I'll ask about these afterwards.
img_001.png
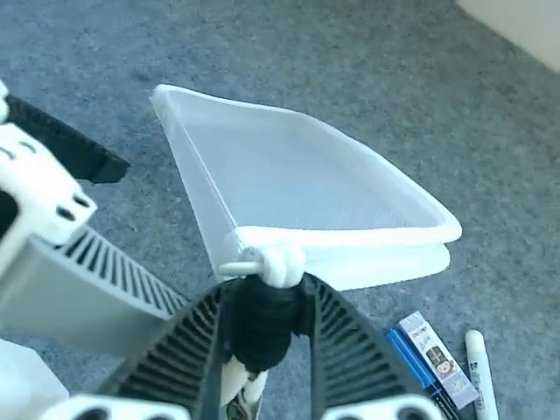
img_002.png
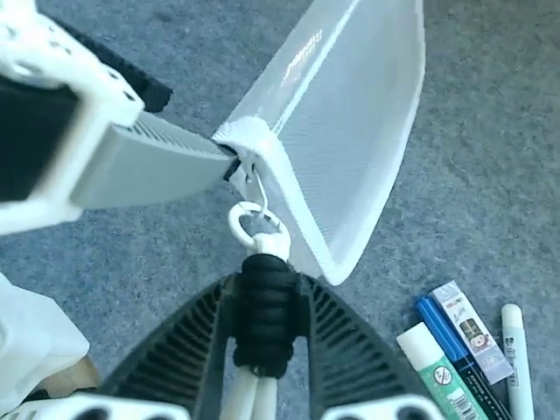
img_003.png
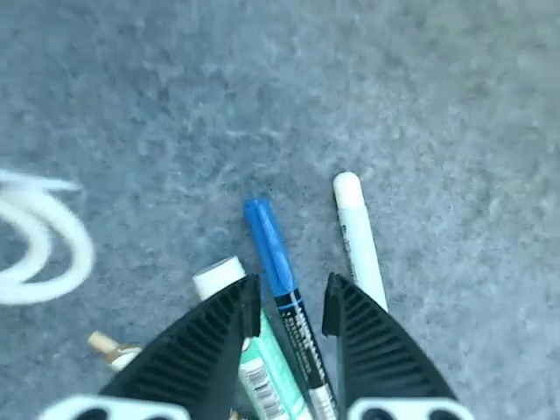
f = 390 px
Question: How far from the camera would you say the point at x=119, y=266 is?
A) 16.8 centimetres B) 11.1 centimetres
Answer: A

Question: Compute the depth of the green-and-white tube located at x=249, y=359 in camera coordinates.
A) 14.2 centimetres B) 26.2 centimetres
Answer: A

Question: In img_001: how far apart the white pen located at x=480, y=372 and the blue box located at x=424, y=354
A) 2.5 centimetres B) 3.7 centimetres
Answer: B

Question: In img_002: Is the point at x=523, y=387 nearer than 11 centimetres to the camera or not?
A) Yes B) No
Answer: B

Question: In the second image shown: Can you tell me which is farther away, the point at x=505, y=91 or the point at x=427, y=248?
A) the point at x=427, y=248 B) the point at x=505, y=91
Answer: B

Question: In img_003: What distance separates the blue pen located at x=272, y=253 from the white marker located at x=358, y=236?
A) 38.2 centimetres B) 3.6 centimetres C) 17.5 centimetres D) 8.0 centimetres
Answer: B

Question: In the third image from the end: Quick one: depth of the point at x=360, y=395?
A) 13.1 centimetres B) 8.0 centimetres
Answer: B

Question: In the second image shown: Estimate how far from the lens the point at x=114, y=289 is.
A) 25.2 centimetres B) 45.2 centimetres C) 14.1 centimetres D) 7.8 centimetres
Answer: A

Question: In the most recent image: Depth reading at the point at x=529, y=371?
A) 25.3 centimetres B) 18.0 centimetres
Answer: B

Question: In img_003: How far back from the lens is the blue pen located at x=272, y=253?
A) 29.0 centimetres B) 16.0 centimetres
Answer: B

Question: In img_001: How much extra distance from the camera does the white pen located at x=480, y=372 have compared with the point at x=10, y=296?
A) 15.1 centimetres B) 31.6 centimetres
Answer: A

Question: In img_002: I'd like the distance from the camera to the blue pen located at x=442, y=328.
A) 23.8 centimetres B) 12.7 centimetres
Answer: A

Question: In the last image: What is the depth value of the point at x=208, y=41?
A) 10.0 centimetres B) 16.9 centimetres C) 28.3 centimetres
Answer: B

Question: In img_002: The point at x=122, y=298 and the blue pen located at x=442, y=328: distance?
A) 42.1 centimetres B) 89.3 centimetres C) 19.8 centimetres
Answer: C

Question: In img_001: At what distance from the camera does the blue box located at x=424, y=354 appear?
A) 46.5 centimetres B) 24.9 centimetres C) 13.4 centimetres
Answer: B

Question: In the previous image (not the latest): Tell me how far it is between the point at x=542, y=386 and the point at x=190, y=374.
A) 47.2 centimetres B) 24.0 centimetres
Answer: B

